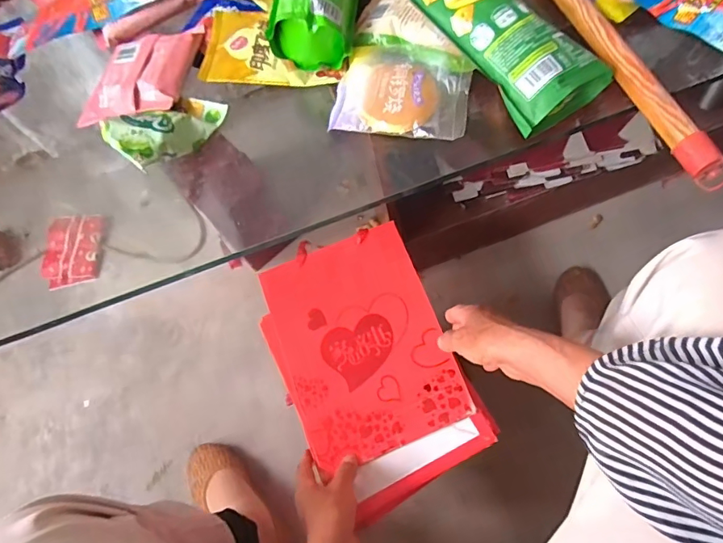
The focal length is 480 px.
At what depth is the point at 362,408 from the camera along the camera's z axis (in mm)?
552

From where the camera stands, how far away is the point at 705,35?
0.43 m

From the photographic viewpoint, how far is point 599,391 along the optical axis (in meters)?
0.33

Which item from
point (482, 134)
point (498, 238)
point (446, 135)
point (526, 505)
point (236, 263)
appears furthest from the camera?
point (236, 263)

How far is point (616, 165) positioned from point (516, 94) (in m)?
0.50

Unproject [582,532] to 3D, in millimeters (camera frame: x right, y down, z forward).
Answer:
(167, 197, 346)

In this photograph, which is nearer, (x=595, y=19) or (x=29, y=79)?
(x=595, y=19)

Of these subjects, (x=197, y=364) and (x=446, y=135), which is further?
(x=197, y=364)

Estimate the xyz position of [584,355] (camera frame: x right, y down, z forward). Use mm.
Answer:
(169, 63, 345)

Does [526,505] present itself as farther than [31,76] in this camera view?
No

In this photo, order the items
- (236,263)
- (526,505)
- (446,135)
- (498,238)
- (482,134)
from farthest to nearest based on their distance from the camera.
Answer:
(236,263), (498,238), (526,505), (482,134), (446,135)

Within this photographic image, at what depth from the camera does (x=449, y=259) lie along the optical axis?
2.857 ft

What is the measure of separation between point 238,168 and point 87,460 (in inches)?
22.00

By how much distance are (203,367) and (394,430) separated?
481 mm

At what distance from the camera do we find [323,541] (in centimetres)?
41.3

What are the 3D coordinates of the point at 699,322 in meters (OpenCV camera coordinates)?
(0.251, 0.037, 0.332)

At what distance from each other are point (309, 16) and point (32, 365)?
856 millimetres

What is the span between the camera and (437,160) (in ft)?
1.66

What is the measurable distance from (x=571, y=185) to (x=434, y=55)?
475 millimetres

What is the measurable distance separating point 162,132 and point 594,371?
0.41 metres

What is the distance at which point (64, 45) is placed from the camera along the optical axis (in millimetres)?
1003

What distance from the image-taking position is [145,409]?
87.8 centimetres

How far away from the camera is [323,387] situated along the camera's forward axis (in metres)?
0.56
